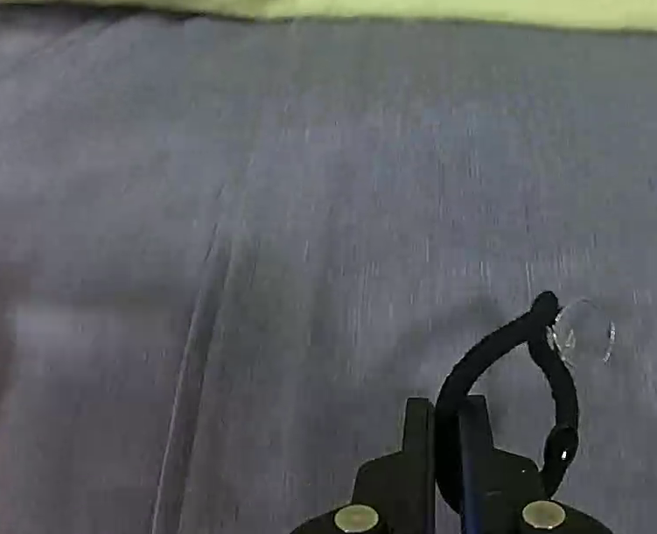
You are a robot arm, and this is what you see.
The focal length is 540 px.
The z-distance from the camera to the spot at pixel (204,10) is 31.9 cm.
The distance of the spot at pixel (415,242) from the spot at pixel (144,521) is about 13.3 cm.
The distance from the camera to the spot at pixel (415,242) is 19.4 cm.
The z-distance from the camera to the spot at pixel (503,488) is 8.4 cm.
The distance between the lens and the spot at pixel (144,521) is 14.4 cm.
